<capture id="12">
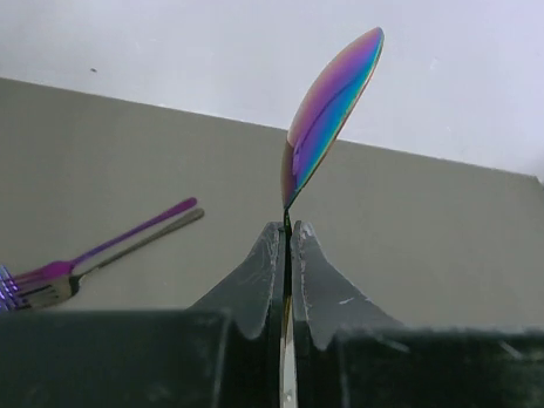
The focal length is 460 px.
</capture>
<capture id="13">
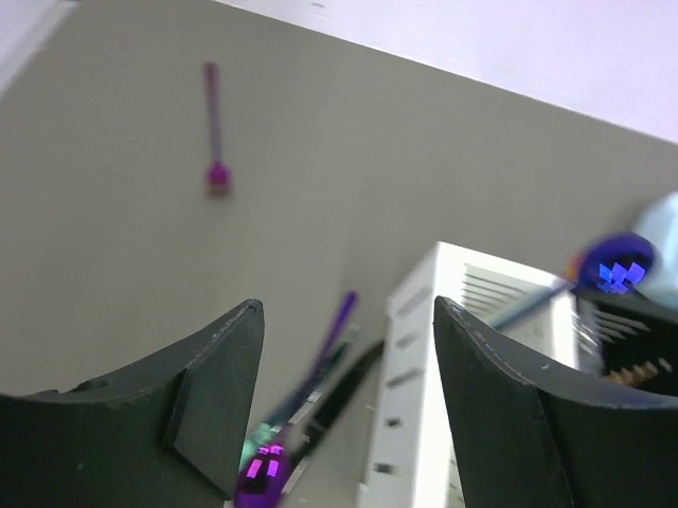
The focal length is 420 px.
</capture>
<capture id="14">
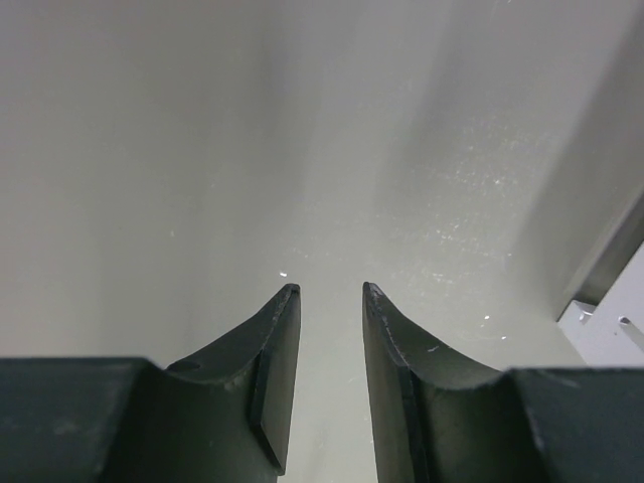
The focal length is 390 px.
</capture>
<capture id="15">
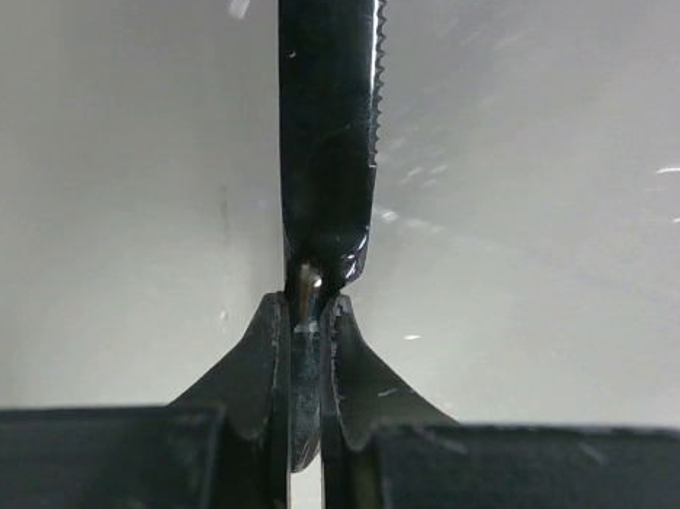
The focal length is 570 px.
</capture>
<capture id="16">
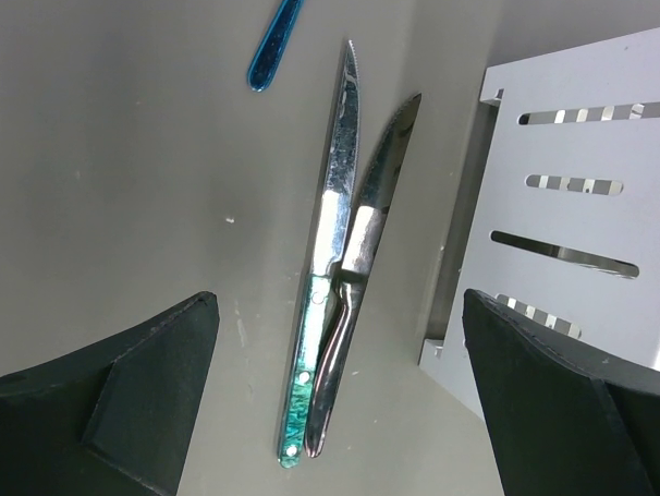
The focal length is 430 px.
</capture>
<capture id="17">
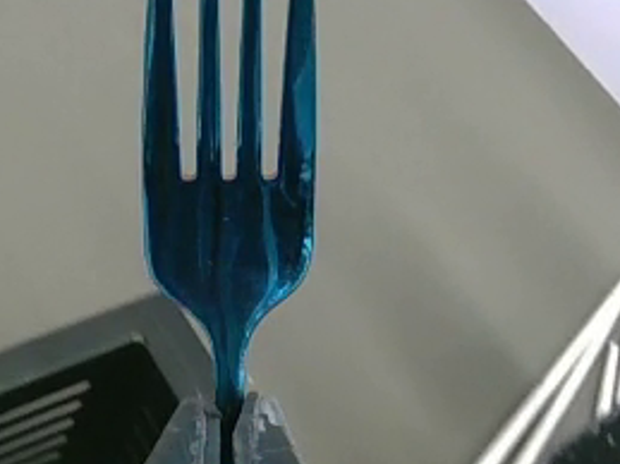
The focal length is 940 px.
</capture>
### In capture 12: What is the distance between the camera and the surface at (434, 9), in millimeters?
Roughly 549 millimetres.

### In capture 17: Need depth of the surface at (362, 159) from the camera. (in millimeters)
Depth: 514 millimetres.

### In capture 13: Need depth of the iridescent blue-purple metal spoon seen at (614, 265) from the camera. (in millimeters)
Its depth is about 288 millimetres.

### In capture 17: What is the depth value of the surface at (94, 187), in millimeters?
About 435 millimetres.

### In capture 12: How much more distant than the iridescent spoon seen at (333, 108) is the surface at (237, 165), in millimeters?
Just about 480 millimetres.

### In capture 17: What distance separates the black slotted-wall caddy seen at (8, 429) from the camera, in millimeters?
249 millimetres, roughly.

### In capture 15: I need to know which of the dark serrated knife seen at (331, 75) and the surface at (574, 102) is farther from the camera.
My answer is the surface at (574, 102).

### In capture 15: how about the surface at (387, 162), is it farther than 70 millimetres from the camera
yes

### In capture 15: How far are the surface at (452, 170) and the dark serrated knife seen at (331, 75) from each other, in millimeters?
Approximately 64 millimetres.

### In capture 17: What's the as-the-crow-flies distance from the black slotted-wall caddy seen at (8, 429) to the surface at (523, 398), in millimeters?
Straight line: 285 millimetres.

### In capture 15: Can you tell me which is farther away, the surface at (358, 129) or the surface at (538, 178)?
the surface at (538, 178)

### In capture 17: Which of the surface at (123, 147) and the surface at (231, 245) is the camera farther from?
The surface at (123, 147) is the more distant one.

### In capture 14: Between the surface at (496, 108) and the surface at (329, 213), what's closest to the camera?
The surface at (496, 108), I think.

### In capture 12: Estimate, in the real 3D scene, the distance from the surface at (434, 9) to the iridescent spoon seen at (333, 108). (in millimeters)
My estimate is 518 millimetres.

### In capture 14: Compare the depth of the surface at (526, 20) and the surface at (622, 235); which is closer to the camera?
It looks like the surface at (526, 20) is nearer.

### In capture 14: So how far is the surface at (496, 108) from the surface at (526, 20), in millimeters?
It comes to 38 millimetres.

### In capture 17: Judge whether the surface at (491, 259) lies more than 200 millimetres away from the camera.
yes

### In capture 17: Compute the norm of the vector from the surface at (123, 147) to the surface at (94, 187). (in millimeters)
Around 30 millimetres.

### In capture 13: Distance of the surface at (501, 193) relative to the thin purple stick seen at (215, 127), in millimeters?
Estimated: 354 millimetres.

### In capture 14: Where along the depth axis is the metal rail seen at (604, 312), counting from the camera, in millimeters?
Its depth is about 212 millimetres.

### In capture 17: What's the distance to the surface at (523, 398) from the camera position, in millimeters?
The camera is 463 millimetres from the surface at (523, 398).

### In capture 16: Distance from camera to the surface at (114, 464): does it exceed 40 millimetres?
yes

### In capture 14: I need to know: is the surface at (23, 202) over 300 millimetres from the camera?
no

